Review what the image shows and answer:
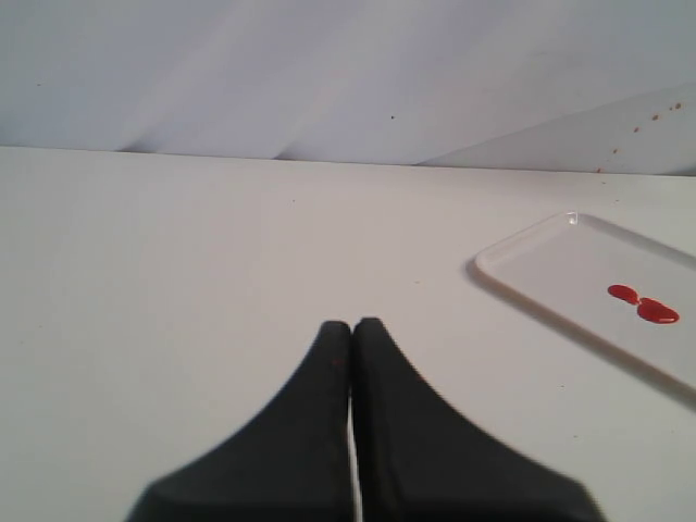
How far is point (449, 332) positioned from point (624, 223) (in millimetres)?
288

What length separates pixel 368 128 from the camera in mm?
668

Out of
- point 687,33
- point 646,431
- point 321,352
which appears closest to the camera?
point 321,352

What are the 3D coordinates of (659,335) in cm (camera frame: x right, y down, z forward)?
(24.3, 7.6, 41.9)

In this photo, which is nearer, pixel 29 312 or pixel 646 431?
pixel 646 431

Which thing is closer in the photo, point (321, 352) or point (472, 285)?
point (321, 352)

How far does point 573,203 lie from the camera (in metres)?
0.62

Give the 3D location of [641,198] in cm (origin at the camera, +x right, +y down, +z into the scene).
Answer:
(34.6, -4.5, 63.3)

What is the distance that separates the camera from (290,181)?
25.33 inches

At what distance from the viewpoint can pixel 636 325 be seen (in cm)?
42.8

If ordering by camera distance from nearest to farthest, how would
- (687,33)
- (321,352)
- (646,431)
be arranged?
(321,352) < (646,431) < (687,33)

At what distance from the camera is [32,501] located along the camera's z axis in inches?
11.16

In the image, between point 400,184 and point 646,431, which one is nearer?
point 646,431

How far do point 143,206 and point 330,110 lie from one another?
24.5cm

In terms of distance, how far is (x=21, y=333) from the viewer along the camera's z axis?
1.299 feet

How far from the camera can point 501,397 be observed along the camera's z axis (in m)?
0.36

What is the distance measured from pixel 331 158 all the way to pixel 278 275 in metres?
0.27

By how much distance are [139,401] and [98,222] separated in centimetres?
25.7

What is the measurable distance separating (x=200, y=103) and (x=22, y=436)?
1.427 feet

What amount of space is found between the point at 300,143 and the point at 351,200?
5.02 inches

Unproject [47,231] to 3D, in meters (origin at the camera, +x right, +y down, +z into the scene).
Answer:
(-0.289, -0.006, 0.523)

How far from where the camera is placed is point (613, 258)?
20.24 inches

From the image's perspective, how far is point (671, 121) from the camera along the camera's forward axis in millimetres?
658
